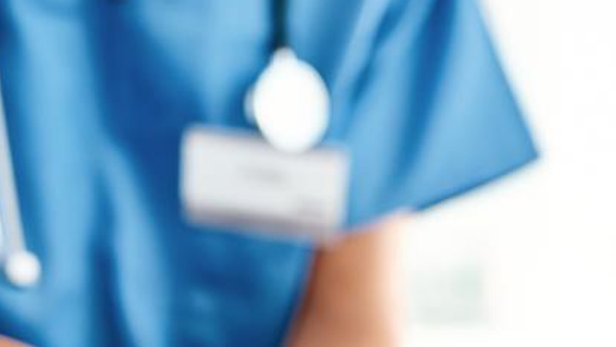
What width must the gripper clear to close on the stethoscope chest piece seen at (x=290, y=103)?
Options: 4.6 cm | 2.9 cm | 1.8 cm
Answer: 4.6 cm
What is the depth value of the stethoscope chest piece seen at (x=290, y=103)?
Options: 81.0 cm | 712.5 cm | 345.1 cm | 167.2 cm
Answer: 81.0 cm
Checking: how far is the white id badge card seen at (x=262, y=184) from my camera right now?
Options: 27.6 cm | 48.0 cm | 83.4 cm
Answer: 83.4 cm
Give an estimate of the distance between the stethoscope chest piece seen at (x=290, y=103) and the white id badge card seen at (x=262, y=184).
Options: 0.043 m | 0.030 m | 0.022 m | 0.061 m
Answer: 0.043 m
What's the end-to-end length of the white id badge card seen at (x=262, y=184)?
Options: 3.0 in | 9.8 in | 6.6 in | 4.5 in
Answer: 3.0 in
